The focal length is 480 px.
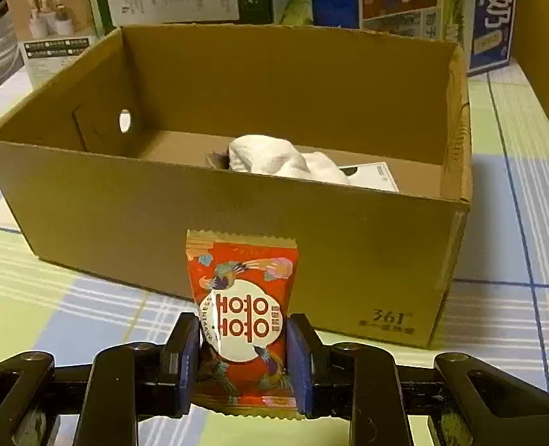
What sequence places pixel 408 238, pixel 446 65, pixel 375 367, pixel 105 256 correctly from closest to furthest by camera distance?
pixel 375 367 → pixel 408 238 → pixel 105 256 → pixel 446 65

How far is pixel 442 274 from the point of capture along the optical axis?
26.1 centimetres

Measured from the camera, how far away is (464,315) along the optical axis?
0.333 m

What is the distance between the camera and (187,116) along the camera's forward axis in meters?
0.510

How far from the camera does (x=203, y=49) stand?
44.6 cm

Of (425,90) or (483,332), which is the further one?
(425,90)

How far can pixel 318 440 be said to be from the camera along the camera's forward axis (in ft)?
0.895

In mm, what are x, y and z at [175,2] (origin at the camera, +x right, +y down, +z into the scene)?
(-103, -235, 474)

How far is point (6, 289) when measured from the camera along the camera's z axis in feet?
1.230

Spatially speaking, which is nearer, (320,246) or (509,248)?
(320,246)

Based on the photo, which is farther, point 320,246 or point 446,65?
point 446,65

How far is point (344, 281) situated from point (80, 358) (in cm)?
19.6

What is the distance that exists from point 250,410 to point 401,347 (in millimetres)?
208

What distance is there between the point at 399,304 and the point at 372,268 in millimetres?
35

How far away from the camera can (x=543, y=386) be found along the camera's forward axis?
11.06 inches

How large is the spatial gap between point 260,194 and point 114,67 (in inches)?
11.21

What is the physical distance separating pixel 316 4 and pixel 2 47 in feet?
4.401

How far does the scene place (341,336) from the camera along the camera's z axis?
32.9 cm

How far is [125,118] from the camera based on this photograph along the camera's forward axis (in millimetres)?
497

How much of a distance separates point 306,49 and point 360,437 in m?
0.397

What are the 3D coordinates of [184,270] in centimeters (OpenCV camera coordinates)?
(-6.2, 3.3, 33.1)

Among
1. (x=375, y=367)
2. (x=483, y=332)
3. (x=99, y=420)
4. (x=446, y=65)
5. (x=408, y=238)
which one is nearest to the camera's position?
(x=99, y=420)

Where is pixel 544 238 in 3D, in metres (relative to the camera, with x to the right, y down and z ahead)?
(0.237, 0.015, 0.380)
